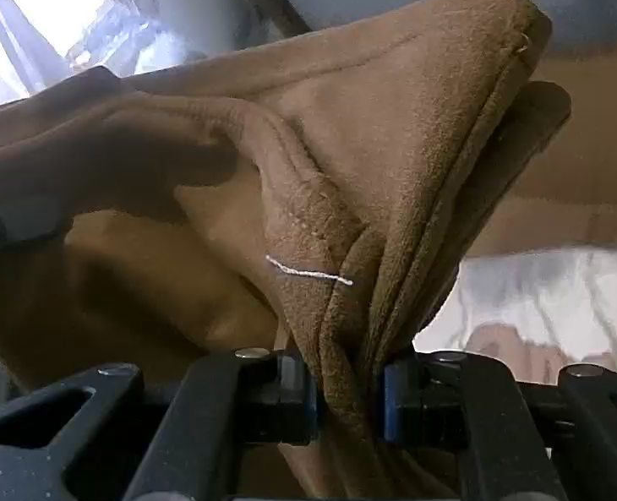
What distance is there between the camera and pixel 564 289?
2.148 feet

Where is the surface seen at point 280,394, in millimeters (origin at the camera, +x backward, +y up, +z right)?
(-99, -23, -5)

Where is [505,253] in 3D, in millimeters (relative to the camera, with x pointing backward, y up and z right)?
(-772, -6, 247)

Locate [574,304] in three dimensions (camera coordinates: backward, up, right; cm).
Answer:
(-63.0, -6.2, 28.1)

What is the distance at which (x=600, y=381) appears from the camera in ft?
0.279

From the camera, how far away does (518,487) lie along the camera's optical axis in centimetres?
6.2

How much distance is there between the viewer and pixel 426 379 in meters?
0.103

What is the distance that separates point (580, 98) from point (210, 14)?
0.523 m

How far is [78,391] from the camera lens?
0.084 meters

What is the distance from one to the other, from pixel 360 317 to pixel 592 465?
0.056 m

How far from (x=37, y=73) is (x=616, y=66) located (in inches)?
33.20

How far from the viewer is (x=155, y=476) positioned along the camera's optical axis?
67mm

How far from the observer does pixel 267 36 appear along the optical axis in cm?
86.4

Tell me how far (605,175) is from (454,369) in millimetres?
597

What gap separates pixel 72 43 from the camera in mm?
925

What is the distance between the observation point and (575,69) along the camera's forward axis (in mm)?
536
